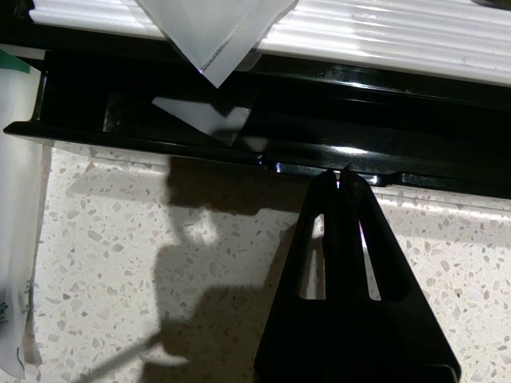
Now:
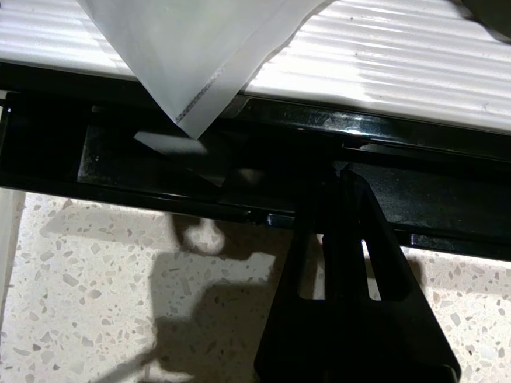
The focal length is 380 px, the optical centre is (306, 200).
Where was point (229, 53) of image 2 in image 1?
[245, 13]
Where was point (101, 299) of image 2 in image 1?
[123, 252]
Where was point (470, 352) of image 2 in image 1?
[459, 295]
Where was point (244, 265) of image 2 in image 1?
[253, 219]
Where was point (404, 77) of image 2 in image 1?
[394, 35]
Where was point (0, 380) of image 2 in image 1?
[34, 326]
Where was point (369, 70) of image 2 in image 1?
[364, 30]
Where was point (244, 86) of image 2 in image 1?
[256, 44]
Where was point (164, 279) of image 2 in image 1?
[180, 234]
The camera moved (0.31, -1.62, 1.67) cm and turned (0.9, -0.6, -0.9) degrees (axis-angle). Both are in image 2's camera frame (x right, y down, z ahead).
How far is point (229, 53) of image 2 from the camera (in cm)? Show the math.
Same point in image 1: (245, 13)
Lens distortion: small
With the camera's turn undone = (245, 13) rotated by (-0.9, 0.6, 0.9) degrees = (252, 20)
Disparity in y = 20 - 53 = -33 px
Pixels from centre = 20 - 200 = -180 px
Depth = (focal length * move down - pixels from centre * move ahead) / disparity = (380 * (-1.62) - (-180) * 1.67) / (-33) = (-615.6 - (-300.6)) / (-33) = -315 / (-33) = 9.5 cm
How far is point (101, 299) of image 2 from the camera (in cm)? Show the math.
Same point in image 1: (123, 252)
Lens distortion: small
With the camera's turn undone = (123, 252) rotated by (-0.9, 0.6, 0.9) degrees = (127, 255)
Disparity in y = 255 - 299 = -44 px
Pixels from centre = 255 - 200 = 55 px
Depth = (focal length * move down - pixels from centre * move ahead) / disparity = (380 * (-1.62) - 55 * 1.67) / (-44) = (-615.6 - 91.85) / (-44) = -707.45 / (-44) = 16.1 cm
